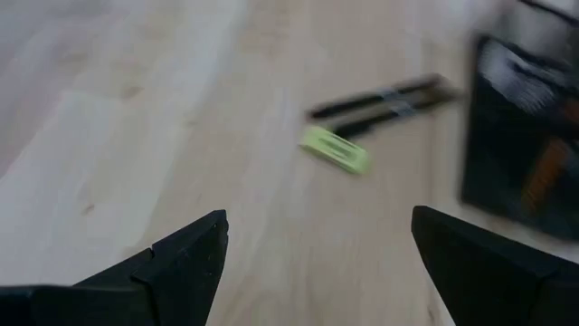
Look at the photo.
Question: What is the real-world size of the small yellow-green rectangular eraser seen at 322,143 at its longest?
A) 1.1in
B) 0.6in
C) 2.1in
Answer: C) 2.1in

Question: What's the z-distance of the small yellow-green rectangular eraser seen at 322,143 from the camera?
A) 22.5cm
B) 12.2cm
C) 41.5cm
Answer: A) 22.5cm

